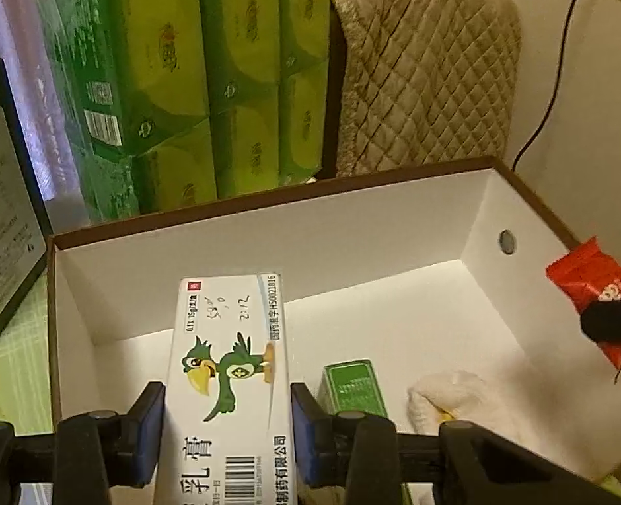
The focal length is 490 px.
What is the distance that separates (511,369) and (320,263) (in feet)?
0.60

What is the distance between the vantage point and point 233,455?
12.4cm

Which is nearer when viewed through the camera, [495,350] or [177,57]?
[177,57]

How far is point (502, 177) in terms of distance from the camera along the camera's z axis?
0.38 meters

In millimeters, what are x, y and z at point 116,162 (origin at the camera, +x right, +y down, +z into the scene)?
(-135, -65, 324)

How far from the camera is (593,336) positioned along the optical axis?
203 mm

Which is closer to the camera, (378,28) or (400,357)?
(400,357)

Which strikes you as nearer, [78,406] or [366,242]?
[78,406]

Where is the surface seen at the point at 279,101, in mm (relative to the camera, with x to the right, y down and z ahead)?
(-25, -136, 432)

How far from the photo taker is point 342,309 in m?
0.41

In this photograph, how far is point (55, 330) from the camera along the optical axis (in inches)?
9.23

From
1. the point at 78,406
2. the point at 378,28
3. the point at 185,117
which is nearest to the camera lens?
the point at 78,406

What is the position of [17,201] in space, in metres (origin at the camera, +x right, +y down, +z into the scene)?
(-0.233, -0.043, 0.345)

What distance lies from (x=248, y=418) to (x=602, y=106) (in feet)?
2.52

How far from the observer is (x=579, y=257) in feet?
0.73

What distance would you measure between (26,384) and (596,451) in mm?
440

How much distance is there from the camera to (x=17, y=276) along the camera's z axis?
361 mm

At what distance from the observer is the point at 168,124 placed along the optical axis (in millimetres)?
332

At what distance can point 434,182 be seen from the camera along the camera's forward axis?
37.2cm

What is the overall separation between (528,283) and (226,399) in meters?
0.31

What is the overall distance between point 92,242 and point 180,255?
0.06 m

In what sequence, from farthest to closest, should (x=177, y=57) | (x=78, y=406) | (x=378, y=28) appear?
(x=378, y=28) > (x=177, y=57) > (x=78, y=406)

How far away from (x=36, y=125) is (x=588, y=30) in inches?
48.46
